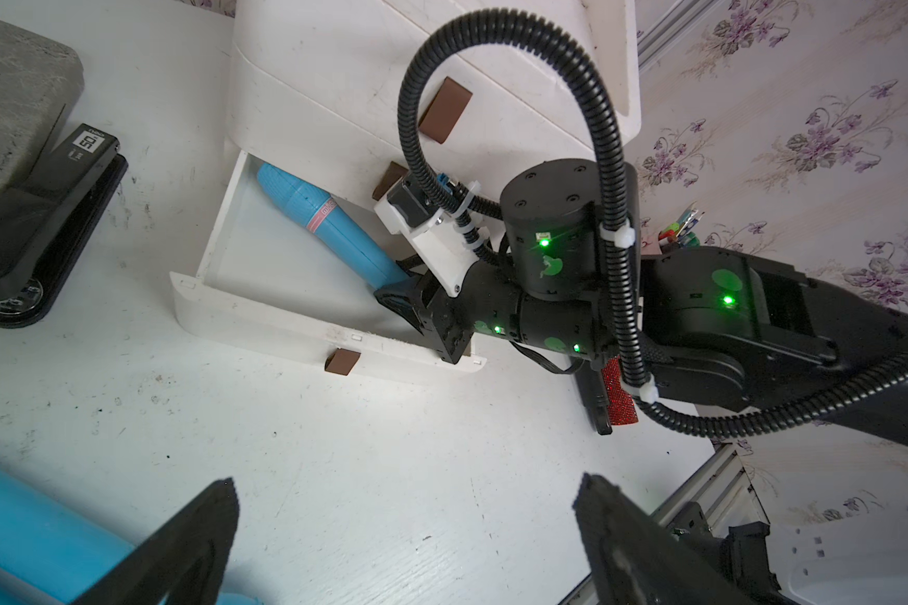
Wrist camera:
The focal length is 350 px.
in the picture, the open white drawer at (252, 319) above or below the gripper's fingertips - above
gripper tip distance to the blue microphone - 261 millimeters
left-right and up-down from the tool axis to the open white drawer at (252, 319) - 116 millimeters to the left; 43 millimeters down
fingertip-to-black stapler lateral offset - 238 millimeters to the left
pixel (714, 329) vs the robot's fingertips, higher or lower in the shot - higher
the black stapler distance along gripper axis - 158 millimeters
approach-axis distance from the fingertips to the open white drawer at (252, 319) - 161 millimeters
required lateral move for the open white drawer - left
